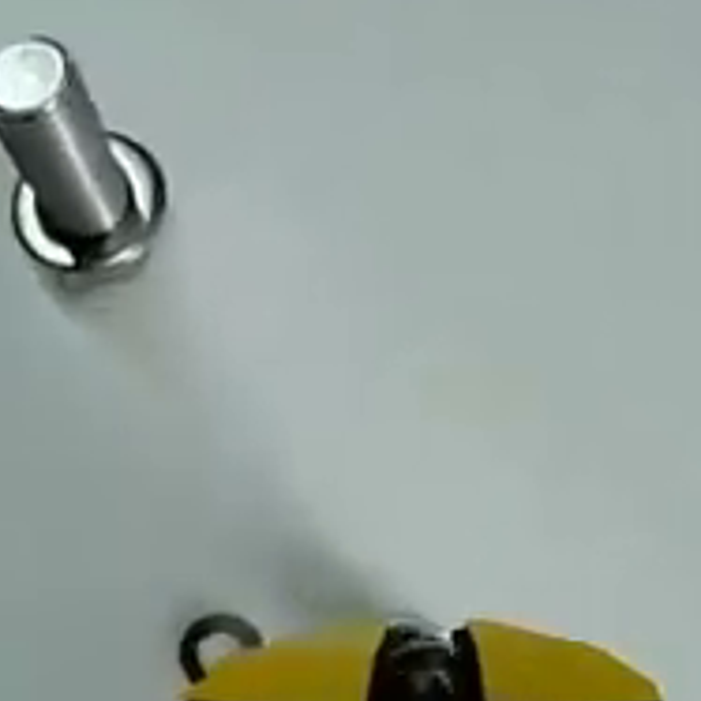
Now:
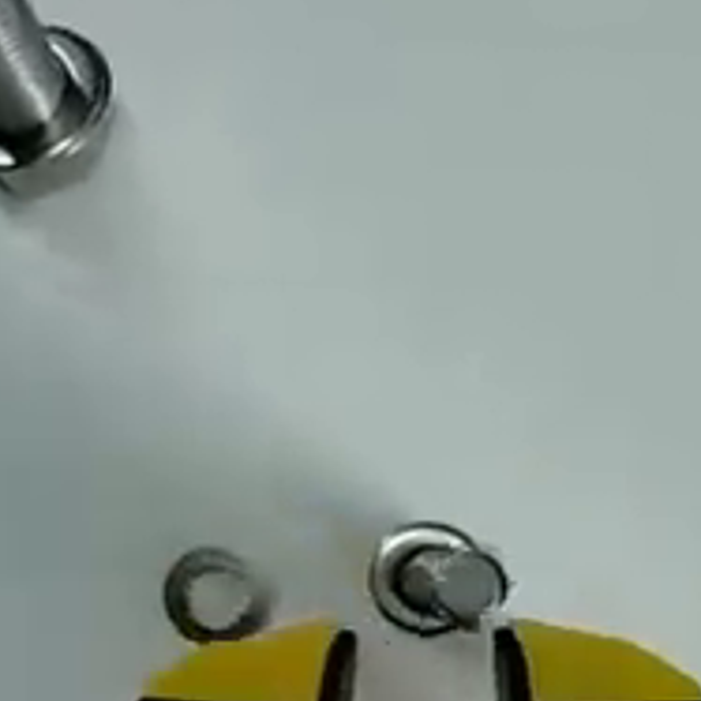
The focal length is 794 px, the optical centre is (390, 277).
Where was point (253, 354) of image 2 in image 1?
[274, 453]
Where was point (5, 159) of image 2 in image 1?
[66, 258]
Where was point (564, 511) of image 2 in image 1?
[521, 611]
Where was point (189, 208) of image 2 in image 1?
[226, 312]
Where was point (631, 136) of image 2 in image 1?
[622, 286]
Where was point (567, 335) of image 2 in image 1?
[543, 463]
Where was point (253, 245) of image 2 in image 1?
[281, 355]
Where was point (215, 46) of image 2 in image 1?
[260, 155]
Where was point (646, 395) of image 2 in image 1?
[602, 520]
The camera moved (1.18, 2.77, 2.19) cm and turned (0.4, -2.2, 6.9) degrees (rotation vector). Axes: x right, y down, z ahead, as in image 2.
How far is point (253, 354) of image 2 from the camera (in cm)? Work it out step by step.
In image 1: (274, 453)
Lens distortion: small
Without the rotation = (274, 453) rotated by (-0.4, 2.2, -6.9) degrees = (327, 469)
Shift in y = 469 - 354 = 115 px
Pixels from centre = 469 - 277 = 192 px
Depth = (focal length * move down - pixels from centre * move ahead) / shift = (794 * 2.77 - 192 * 2.19) / 115 = (2199.38 - 420.48) / 115 = 1778.9 / 115 = 15.5 cm
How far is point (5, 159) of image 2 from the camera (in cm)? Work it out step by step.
In image 1: (66, 258)
Lens distortion: too large to triangulate
Estimated depth ≈ 14.4 cm
